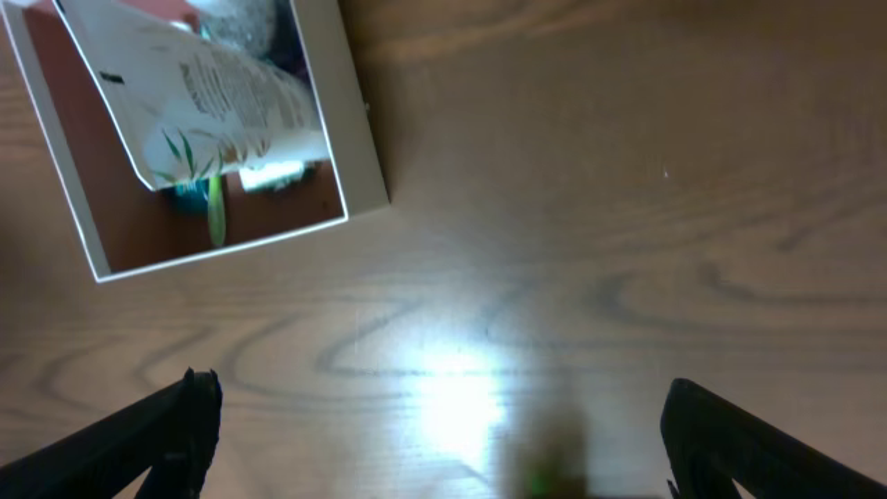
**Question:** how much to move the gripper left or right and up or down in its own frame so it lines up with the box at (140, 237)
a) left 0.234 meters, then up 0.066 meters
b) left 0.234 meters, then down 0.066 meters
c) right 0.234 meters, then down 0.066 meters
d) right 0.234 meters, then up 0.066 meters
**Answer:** b

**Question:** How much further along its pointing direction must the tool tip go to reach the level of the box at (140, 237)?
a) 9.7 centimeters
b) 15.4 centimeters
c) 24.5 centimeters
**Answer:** c

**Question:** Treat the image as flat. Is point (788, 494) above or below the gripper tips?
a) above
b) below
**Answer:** b

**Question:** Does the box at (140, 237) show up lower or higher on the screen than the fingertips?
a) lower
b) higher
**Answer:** b

